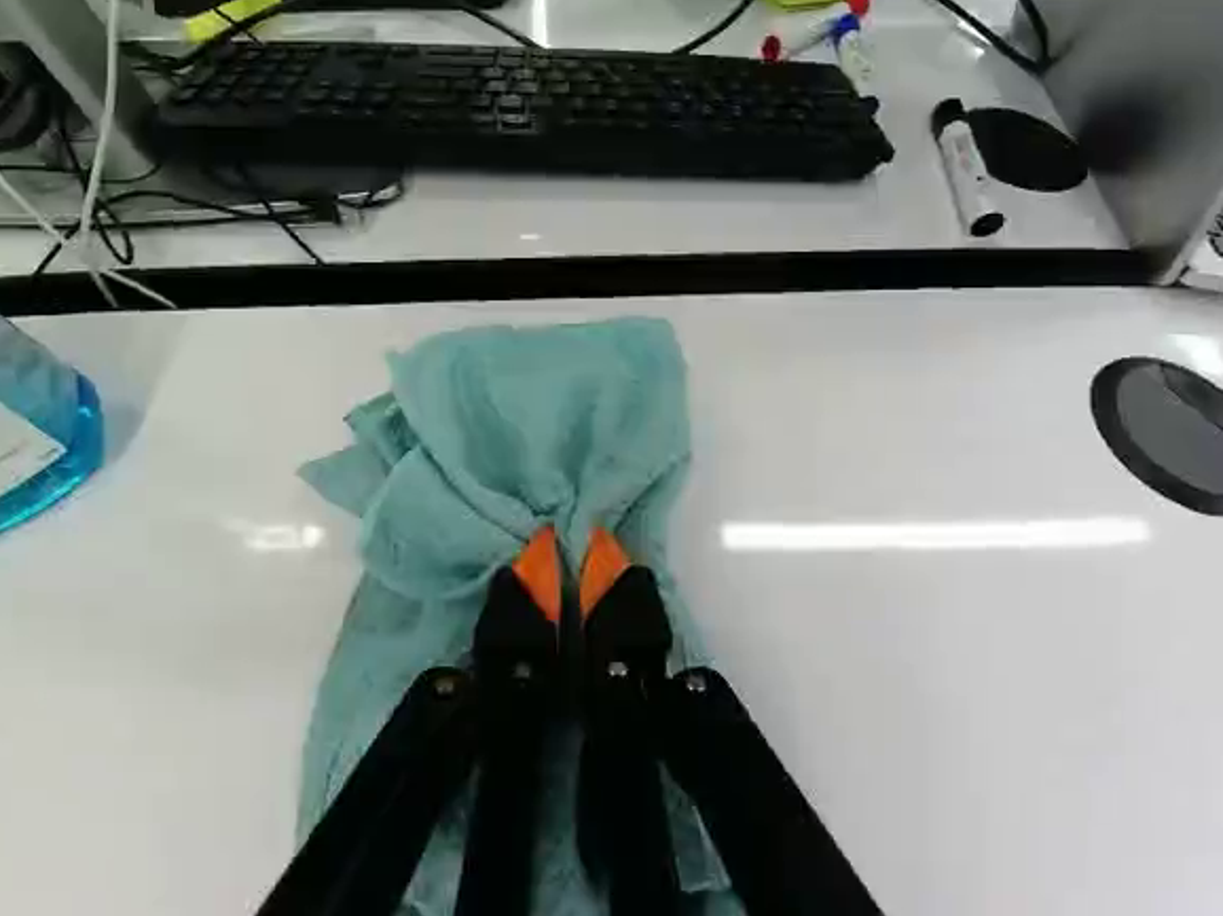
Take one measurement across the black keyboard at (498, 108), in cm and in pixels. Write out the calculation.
Real size ≈ 42.8 cm
Opposite edges: (168, 98), (874, 121)
Size in pixels = sqrt((874 - 168)^2 + (121 - 98)^2) = 706 px
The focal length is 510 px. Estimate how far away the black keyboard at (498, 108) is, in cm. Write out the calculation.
Distance from the camera = focal length * real size / size in pixels = 510 * 42.8 / 706 = 30.9 cm
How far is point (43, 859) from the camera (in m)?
0.16
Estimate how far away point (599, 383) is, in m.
0.18
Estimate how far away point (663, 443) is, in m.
0.18
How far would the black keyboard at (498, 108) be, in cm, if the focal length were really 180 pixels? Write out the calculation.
Distance from the camera = focal length * real size / size in pixels = 180 * 42.8 / 706 = 10.9 cm
